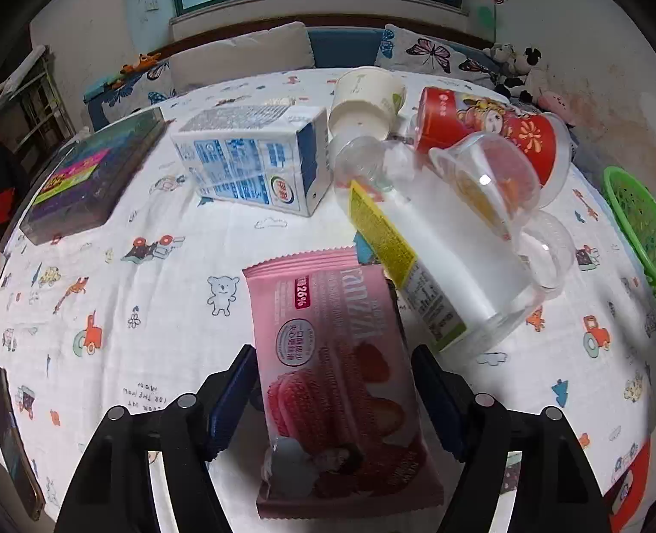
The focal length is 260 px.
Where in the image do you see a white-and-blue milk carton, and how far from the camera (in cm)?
(251, 160), 14.7 cm

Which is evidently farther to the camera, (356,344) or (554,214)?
(554,214)

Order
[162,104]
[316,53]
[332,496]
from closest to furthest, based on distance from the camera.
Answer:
[332,496], [162,104], [316,53]

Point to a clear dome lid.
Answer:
[547,250]

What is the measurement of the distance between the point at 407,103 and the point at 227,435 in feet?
1.28

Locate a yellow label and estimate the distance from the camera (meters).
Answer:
(382,234), 0.134 meters

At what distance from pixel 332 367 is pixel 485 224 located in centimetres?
9.0

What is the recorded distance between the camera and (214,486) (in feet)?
0.28

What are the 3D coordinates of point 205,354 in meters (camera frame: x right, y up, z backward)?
(-0.066, -0.046, -0.124)

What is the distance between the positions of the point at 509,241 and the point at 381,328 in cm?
7.3

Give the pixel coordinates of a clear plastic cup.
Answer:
(487, 187)

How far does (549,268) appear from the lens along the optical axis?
151 mm

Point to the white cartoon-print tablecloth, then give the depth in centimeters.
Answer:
[132,289], 14.7 centimeters

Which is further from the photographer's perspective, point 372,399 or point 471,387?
point 471,387

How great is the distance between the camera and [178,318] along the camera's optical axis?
136 mm

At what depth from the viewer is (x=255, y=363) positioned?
0.335 feet

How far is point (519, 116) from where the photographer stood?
0.423ft

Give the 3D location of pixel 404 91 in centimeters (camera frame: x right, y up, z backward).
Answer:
(7.7, 18.0, -22.0)

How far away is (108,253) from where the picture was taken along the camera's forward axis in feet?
0.56

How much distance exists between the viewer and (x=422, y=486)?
0.224 ft

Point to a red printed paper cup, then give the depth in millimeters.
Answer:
(487, 126), 138 millimeters

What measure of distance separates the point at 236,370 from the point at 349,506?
2.64 inches

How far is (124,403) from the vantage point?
104 millimetres
